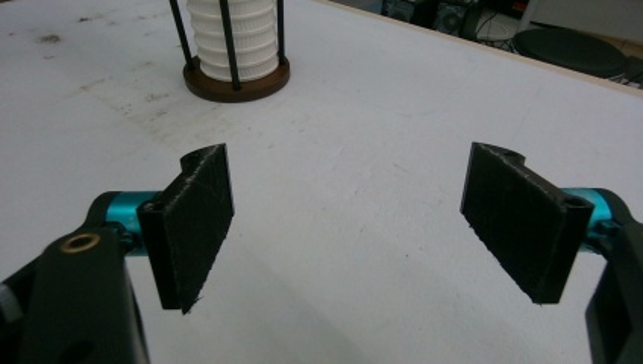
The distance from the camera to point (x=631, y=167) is 26.1 centimeters.
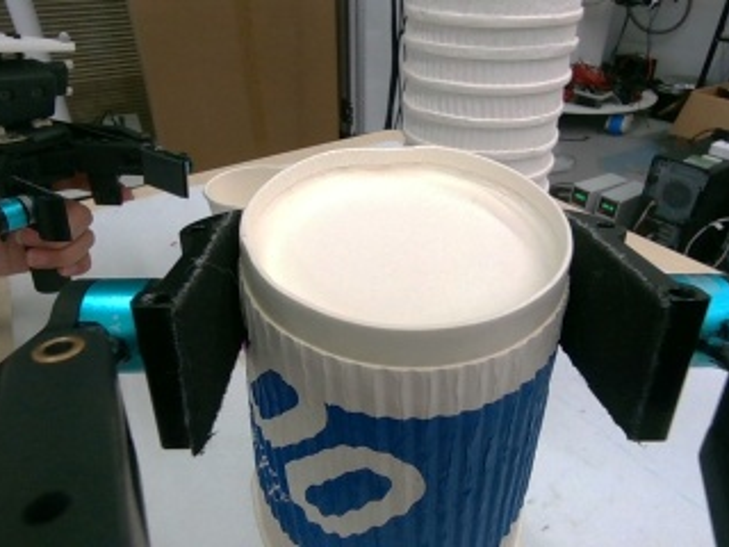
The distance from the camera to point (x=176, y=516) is 25.9 centimeters.
